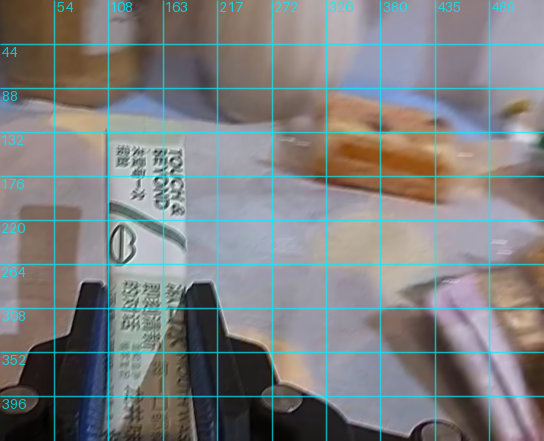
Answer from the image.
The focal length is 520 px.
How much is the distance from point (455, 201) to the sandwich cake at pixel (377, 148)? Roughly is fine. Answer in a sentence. The sandwich cake at pixel (377, 148) lies at a distance from point (455, 201) of about 55 millimetres.
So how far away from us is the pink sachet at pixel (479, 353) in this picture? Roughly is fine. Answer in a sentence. The photo places the pink sachet at pixel (479, 353) at a depth of 167 millimetres.
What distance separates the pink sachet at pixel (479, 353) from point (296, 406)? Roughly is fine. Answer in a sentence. The real-world distance between the pink sachet at pixel (479, 353) and point (296, 406) is approximately 110 millimetres.
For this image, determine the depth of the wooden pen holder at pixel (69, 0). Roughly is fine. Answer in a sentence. The distance from the camera to the wooden pen holder at pixel (69, 0) is 232 millimetres.
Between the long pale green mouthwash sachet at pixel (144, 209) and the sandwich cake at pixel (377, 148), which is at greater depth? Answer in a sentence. As for the long pale green mouthwash sachet at pixel (144, 209) and the sandwich cake at pixel (377, 148), the farther away is the sandwich cake.
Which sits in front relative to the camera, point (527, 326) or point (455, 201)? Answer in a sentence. Measured from the camera, the closer of point (527, 326) and point (455, 201) is point (527, 326).
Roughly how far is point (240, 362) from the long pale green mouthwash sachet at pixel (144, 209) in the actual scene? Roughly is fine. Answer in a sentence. The estimated distance from the long pale green mouthwash sachet at pixel (144, 209) to point (240, 362) is 54 millimetres.
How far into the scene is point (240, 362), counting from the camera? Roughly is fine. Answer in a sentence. Point (240, 362) appears at a camera distance of 94 millimetres.
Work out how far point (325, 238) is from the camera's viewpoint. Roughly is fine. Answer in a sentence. Relative to the camera, point (325, 238) sits at a depth of 221 millimetres.
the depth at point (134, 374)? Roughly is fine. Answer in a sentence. The estimated depth of point (134, 374) from the camera is 111 millimetres.
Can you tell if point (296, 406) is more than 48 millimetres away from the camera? Yes.
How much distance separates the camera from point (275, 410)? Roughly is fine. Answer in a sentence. The photo places point (275, 410) at a depth of 80 millimetres.
